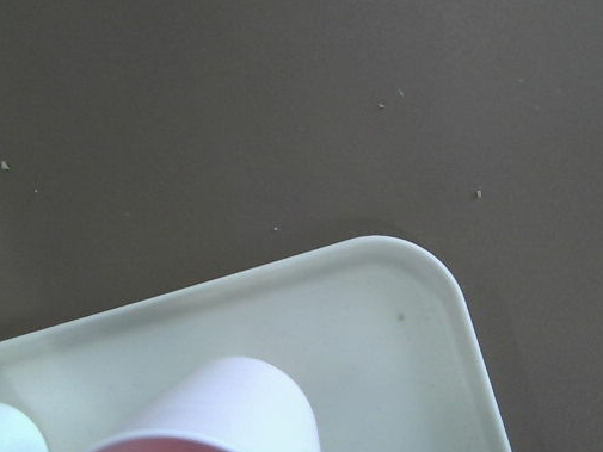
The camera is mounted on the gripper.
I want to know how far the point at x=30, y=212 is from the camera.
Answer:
24.7 cm.
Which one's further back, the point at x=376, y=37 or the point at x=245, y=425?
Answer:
The point at x=376, y=37.
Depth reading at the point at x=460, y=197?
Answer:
22.9 cm.
